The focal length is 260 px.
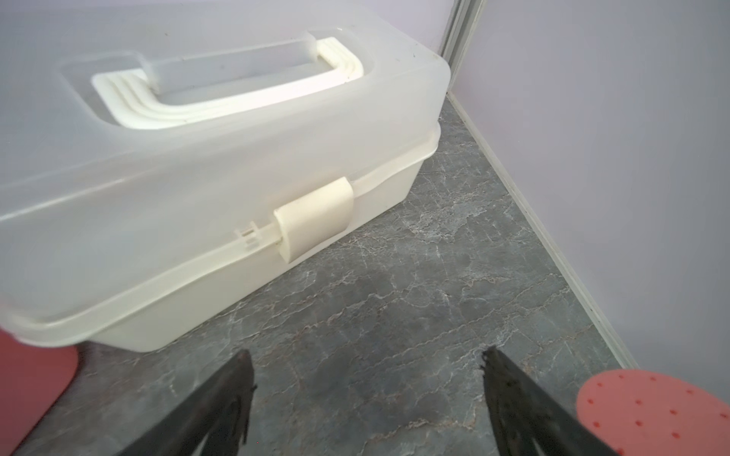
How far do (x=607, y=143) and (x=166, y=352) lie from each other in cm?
42.7

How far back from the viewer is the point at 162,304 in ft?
0.448

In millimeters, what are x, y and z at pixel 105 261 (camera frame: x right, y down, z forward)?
(-104, 14, 102)

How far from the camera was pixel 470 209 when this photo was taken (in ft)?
0.969

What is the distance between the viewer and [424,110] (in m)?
0.177

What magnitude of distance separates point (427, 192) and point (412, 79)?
6.36 inches

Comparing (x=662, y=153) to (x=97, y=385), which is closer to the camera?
(x=97, y=385)

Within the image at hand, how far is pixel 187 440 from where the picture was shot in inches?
2.60

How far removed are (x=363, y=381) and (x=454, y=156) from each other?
28.1cm

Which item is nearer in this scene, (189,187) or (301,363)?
(189,187)

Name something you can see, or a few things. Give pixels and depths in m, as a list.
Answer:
- white toolbox (197, 177): 0.105 m

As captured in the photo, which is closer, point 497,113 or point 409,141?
point 409,141

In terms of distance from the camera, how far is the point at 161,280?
126 mm

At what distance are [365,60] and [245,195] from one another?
0.349ft

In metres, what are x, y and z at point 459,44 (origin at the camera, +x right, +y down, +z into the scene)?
(0.157, -0.279, 0.428)

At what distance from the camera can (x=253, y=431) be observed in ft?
0.515

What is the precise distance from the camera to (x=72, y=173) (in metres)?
0.086

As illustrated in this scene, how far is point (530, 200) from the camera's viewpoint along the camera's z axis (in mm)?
335
